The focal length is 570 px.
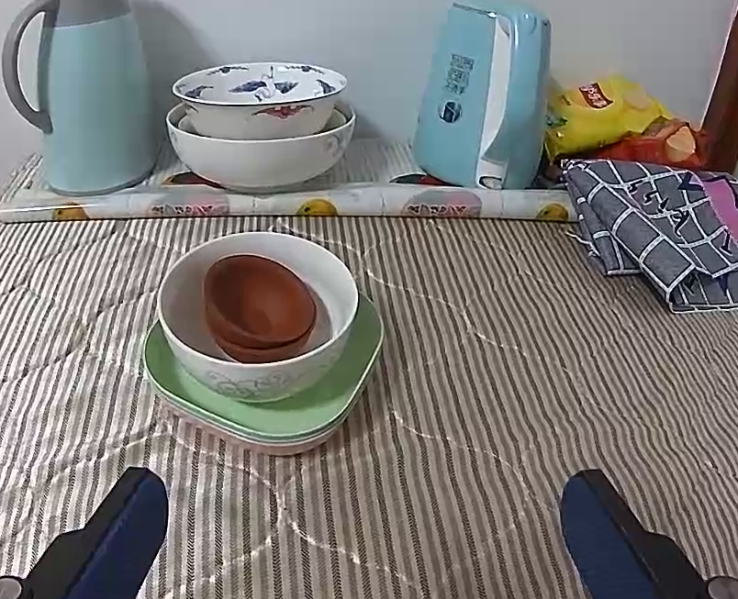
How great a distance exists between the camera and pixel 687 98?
722mm

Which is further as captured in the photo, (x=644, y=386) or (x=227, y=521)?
(x=644, y=386)

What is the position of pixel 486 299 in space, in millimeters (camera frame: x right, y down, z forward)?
(100, 0, 471)

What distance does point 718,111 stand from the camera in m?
0.714

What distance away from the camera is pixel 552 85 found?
68.8cm

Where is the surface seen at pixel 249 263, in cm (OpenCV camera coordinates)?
(-7.8, -2.3, 36.0)

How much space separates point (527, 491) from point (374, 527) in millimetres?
99

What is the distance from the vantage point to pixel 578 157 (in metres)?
0.642

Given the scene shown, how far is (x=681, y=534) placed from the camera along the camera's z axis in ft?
1.006

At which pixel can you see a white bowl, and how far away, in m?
(191,329), 0.331 m

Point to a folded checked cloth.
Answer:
(687, 238)

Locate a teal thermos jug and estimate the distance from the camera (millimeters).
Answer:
(90,82), 468 millimeters

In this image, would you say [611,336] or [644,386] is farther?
[611,336]

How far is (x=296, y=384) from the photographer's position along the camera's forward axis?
315 millimetres

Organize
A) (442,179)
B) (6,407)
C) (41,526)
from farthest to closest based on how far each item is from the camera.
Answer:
(442,179)
(6,407)
(41,526)

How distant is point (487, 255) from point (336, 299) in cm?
21.2

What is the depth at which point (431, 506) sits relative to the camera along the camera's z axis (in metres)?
0.316

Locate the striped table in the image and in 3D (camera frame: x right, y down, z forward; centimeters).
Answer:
[466, 513], at (5.8, 12.6, 31.2)

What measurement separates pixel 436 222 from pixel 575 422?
10.04 inches

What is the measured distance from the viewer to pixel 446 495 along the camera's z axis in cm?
32.2

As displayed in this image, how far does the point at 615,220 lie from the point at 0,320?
0.556m
